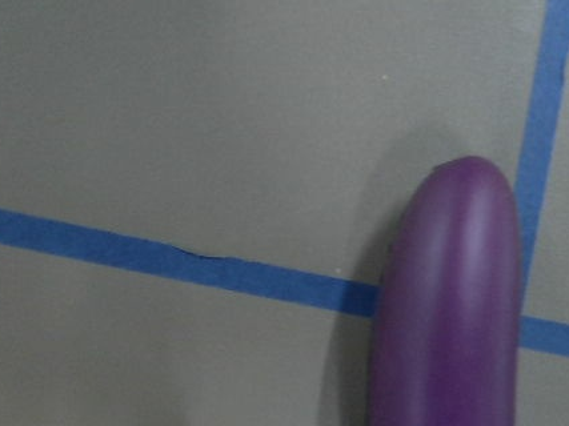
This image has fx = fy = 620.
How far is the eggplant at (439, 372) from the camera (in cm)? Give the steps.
True size ≈ 3.9 cm
Opposite edges: (369, 373), (514, 371)
Apparent size = √((514 - 369)² + (373 - 371)²) = 145 px
Distance = focal length × true size / apparent size = 620 × 3.9 / 145 = 16.7 cm
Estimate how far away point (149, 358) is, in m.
0.186
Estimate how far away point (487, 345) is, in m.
0.160
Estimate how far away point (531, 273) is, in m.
0.193
